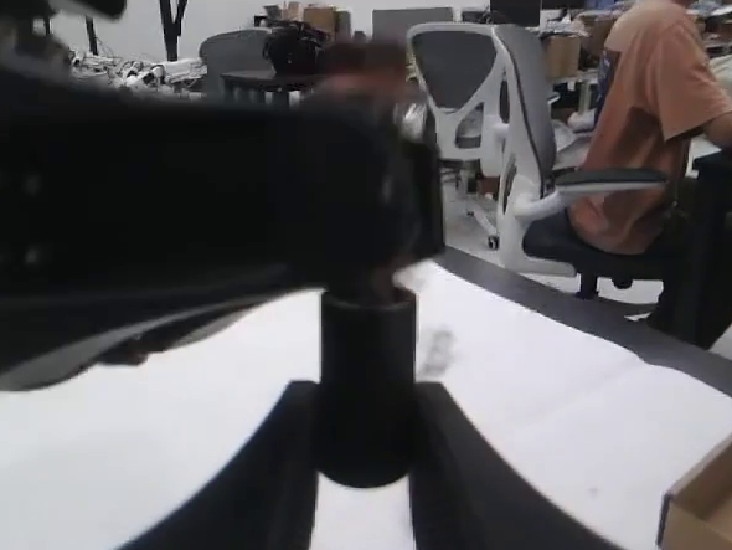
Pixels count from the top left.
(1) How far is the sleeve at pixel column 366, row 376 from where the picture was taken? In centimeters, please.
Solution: 10.7 cm
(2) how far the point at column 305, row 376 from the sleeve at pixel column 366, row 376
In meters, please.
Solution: 0.468 m
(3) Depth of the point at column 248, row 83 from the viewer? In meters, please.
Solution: 2.096 m
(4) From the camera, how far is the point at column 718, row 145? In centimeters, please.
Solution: 136.2 cm
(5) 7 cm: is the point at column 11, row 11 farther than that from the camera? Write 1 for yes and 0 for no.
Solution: 1
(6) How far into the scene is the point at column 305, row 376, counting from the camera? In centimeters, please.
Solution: 56.6 cm
